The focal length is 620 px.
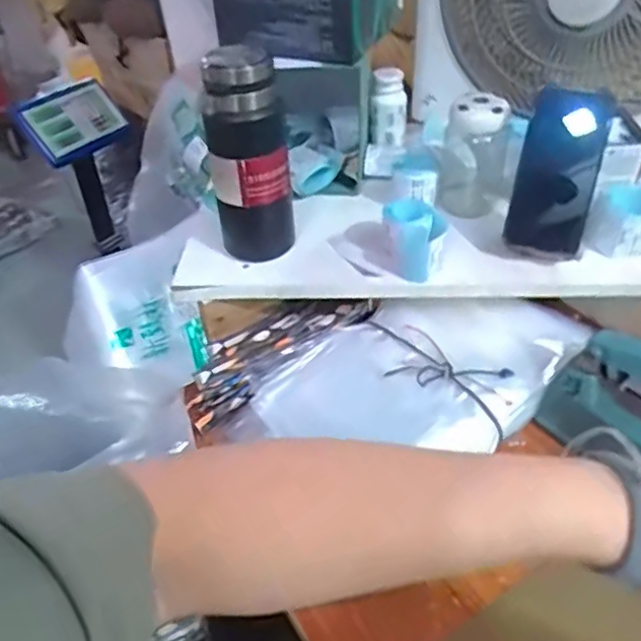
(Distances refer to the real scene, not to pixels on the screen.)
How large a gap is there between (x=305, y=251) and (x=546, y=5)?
0.392 meters

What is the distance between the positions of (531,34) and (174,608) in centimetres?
73.8

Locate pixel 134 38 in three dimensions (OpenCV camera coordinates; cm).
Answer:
(-40.2, -61.0, 133.3)

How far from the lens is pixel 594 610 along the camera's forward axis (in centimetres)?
53.2

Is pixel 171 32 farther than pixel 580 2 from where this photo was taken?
Yes

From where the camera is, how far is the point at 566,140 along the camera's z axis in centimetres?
61.6

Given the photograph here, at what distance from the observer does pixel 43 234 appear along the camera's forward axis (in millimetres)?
1867

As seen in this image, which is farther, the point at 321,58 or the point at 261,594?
the point at 321,58

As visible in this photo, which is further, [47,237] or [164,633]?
[47,237]

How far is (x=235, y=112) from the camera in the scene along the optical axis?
1.949 ft

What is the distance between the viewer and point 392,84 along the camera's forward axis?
0.792m

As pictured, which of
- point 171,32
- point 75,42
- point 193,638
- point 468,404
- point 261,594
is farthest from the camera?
point 75,42

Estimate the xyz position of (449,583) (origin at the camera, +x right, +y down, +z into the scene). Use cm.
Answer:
(11.1, 22.6, 52.9)

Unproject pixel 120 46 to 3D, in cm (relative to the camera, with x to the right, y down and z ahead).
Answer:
(-44.1, -60.5, 136.1)

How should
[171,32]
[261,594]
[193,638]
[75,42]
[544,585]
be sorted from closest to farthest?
[261,594]
[544,585]
[193,638]
[171,32]
[75,42]

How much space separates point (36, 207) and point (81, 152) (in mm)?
578

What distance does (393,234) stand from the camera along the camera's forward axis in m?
0.650

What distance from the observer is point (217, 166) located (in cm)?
62.3

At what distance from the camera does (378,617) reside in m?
0.532

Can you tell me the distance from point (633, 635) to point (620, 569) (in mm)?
355

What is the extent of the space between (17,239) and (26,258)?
0.057 meters

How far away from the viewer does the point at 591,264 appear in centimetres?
65.4

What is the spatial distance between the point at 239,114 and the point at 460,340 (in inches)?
13.29
